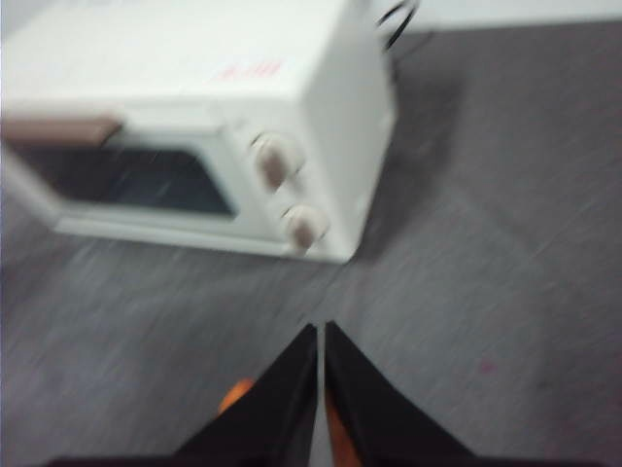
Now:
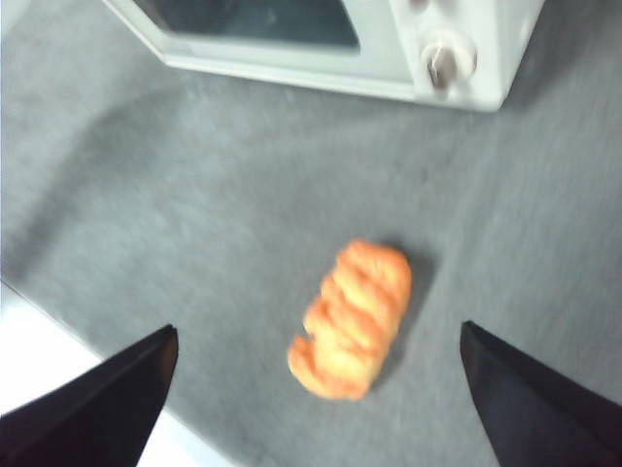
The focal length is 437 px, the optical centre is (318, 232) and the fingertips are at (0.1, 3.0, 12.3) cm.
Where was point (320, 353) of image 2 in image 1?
out of view
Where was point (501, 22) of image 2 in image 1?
[338, 199]
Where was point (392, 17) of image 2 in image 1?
[254, 194]
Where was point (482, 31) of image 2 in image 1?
[326, 205]
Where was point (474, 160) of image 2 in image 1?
[339, 302]
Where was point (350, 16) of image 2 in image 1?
[229, 192]
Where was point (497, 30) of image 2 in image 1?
[336, 205]
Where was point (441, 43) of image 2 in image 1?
[296, 213]
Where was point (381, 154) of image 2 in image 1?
[262, 301]
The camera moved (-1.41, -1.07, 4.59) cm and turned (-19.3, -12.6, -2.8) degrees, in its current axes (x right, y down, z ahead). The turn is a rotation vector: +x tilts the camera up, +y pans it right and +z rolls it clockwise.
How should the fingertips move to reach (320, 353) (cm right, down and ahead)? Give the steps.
Match in image 1: out of view, so can't triangulate
Estimated depth ≈ 28.4 cm
Right of the camera = (x - centre x) · depth / focal length = (320 - 318) · 28.4 / 437 = 0.1 cm
Down from the camera = (y - centre y) · depth / focal length = (353 - 232) · 28.4 / 437 = 7.9 cm
From the fingertips = (right, down, depth) - fingertips = (0.1, 7.9, 28.4) - (0.1, 3.0, 12.3) = (0.0, 4.9, 16.1) cm
Between the fingers? no
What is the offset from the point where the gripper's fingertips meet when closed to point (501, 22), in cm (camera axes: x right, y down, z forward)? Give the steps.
Match in image 1: (338, 199)
Lens distortion: small
Corrected for the turn = (338, 199) rotated by (19.3, 12.6, 2.8) degrees = (450, 40)
Disparity in x = 450 - 501 = -51 px
Pixels from centre = 450 - 318 = 132 px
Depth = (focal length · move right - pixels from centre · move ahead) / disparity = (437 · (-1.41) - 132 · 4.59) / (-51) = (-616.17 - 605.88) / (-51) = -1222.05 / (-51) = 24.0 cm
Right of the camera = (x - centre x) · depth / focal length = (501 - 318) · 24.0 / 437 = 10.1 cm
Down from the camera = (y - centre y) · depth / focal length = (22 - 232) · 24.0 / 437 = -11.5 cm
From the fingertips = (right, down, depth) - fingertips = (10.1, -11.5, 24.0) - (0.1, 3.0, 12.3) = (10.0, -14.5, 11.7) cm
Between the fingers? no
